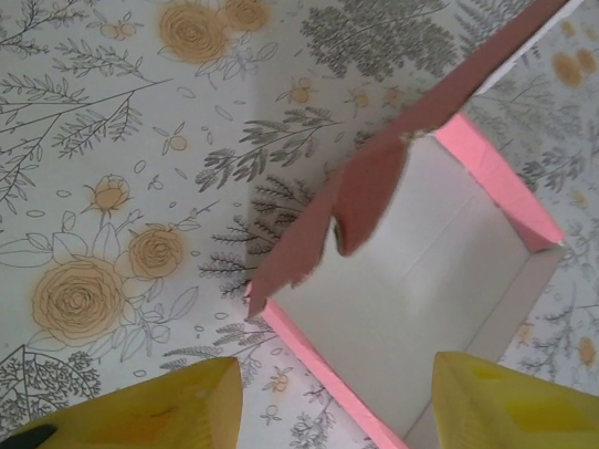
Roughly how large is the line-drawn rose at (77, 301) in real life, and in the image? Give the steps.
Real size ~ 4.0 cm
Endpoints: (61, 264), (95, 339)
Size in pixels = sqrt((95 - 61)**2 + (339 - 264)**2) = 82 px
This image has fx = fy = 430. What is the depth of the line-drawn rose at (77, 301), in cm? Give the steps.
Depth = focal length * real size / size in pixels = 430 * 4.0 / 82 = 21.0 cm
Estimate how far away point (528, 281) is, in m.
0.326
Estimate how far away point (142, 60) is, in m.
0.254
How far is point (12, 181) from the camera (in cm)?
21.0
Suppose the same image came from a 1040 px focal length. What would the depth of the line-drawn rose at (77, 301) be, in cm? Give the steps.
Depth = focal length * real size / size in pixels = 1040 * 4.0 / 82 = 50.7 cm
